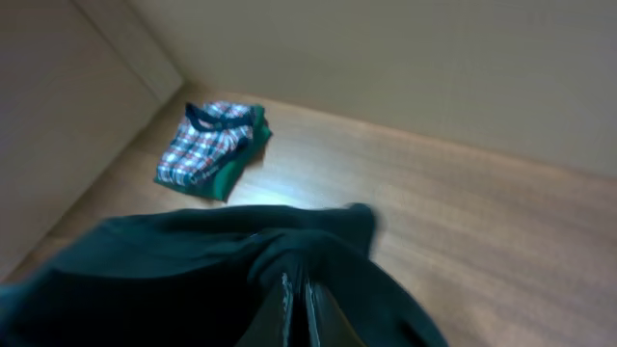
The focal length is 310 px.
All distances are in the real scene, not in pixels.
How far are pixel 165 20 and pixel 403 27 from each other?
621 millimetres

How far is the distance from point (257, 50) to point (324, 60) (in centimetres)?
17.5

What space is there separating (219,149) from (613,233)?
28.62 inches

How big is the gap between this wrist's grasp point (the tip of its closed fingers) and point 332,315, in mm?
30

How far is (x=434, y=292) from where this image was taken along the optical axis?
0.494 metres

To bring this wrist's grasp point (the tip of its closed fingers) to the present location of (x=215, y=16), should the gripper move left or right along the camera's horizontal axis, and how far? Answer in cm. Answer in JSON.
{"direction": "left", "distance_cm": 19.6}

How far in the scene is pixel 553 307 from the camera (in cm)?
44.0

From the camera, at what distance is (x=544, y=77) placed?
429 millimetres

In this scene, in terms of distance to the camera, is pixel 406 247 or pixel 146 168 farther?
pixel 146 168

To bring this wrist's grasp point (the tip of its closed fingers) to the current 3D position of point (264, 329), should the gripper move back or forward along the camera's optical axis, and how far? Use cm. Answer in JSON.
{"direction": "back", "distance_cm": 3.4}

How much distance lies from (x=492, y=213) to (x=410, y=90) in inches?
10.22

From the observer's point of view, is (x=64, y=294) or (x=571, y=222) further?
(x=571, y=222)

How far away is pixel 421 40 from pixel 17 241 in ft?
3.348

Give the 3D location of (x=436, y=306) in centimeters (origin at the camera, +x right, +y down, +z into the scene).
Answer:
(20.3, 20.9, 48.2)

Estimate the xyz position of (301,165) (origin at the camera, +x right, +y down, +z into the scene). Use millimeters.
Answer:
(-9, -17, 706)

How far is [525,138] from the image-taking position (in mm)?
529

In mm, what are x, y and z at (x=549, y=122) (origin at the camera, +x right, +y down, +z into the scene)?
(381, -78, 482)

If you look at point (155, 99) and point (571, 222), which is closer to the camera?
point (571, 222)

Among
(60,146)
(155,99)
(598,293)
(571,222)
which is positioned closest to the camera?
(598,293)

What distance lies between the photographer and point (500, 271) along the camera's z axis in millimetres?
484

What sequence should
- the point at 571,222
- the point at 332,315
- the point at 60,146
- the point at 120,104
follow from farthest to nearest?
the point at 120,104 > the point at 60,146 > the point at 571,222 > the point at 332,315

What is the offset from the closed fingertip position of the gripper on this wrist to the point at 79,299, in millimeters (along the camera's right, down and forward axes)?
(-128, 37, 82)

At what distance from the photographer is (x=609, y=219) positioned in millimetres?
481

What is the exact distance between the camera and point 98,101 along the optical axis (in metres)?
0.833

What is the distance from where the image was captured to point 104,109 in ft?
2.793

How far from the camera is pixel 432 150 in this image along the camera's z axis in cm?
63.3

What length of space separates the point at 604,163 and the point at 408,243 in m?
0.332
